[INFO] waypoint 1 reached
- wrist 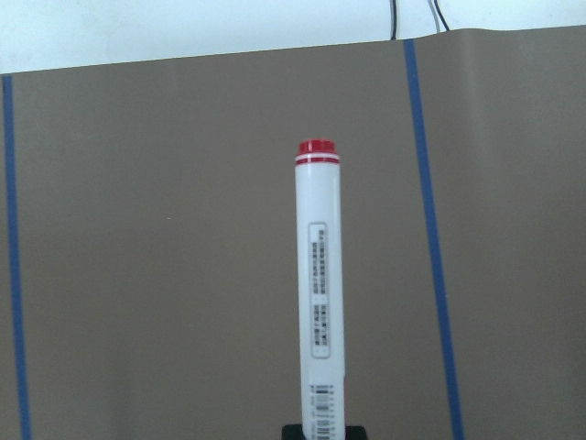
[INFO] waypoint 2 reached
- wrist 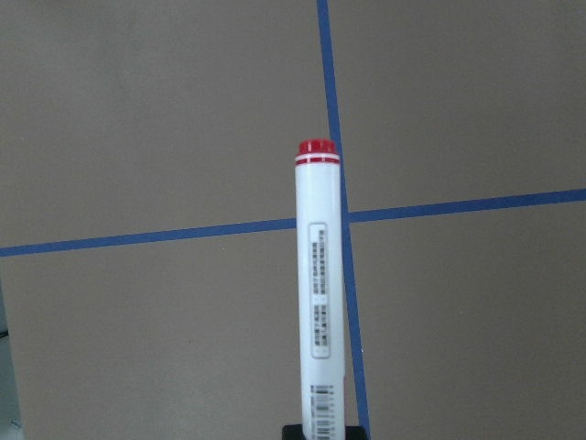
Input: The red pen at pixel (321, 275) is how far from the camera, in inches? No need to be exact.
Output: 5 inches
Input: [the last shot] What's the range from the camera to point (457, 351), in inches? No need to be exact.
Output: 16 inches
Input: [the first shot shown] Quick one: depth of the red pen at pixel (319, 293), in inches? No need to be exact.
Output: 5 inches
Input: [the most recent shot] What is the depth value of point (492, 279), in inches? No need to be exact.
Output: 16 inches
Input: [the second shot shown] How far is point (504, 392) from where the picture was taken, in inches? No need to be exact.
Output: 16 inches
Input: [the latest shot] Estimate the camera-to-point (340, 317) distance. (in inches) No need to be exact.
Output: 5 inches
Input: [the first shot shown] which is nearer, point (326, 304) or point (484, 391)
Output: point (326, 304)
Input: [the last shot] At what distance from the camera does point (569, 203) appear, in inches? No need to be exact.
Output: 15 inches
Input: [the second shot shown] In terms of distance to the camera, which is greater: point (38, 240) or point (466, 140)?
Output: point (38, 240)
